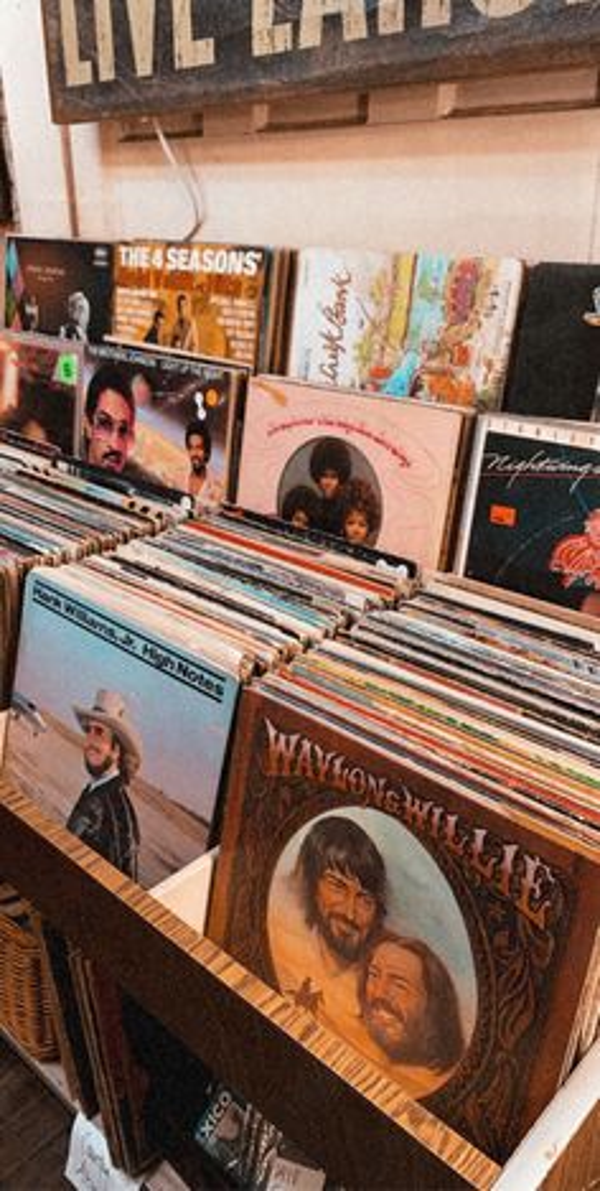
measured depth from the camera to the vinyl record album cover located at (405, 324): 146.6 cm.
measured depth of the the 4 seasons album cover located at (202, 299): 166.3 cm.
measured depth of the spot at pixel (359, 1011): 115.6 cm.
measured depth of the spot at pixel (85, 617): 139.8 cm.
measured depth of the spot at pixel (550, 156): 138.6 cm.
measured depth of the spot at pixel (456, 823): 106.9 cm.
